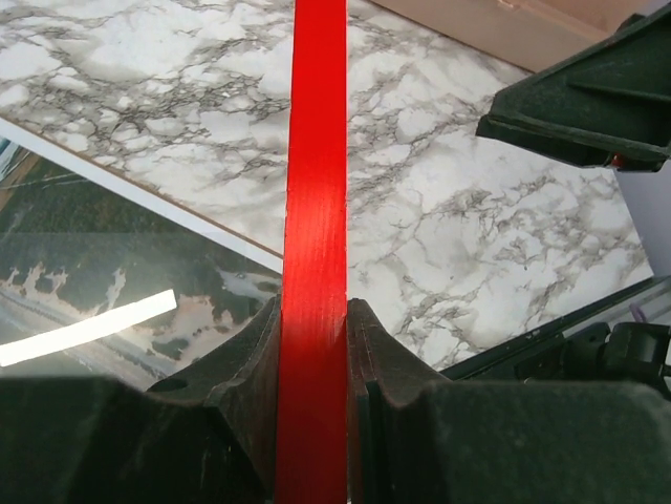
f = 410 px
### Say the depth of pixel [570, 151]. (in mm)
285

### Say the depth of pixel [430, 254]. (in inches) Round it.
22

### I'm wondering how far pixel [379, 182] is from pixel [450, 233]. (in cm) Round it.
12

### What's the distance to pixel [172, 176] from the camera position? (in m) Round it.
0.45

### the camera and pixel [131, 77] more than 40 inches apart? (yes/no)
No.

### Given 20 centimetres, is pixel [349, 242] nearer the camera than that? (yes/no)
No.

